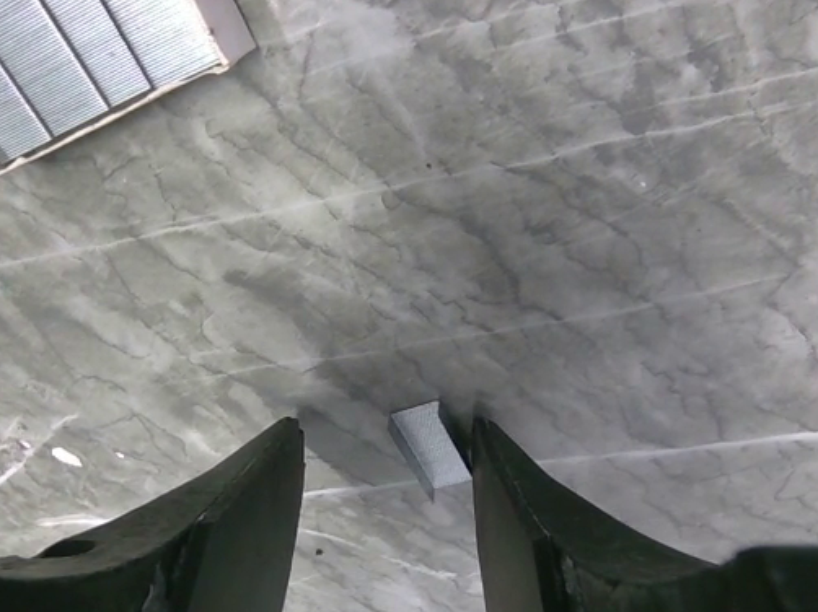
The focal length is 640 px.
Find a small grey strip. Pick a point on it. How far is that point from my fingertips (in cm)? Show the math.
Where the fingertips would meet: at (383, 434), depth: about 14.9 cm
Small grey strip: at (430, 445), depth: about 15.3 cm
Forward = object depth - fingertip depth = 15.3 - 14.9 = 0.4 cm
Right of the fingertips: about 1.1 cm
Down from the fingertips: about 0.3 cm
Total distance = sqrt(forward^2 + right^2 + down^2) = sqrt(0.4^2 + 1.1^2 + 0.3^2) = 1.2 cm
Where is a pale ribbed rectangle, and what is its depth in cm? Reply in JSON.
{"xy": [51, 39], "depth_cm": 10.0}
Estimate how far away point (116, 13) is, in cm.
9.5
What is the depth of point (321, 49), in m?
0.105
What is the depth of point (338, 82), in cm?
10.8
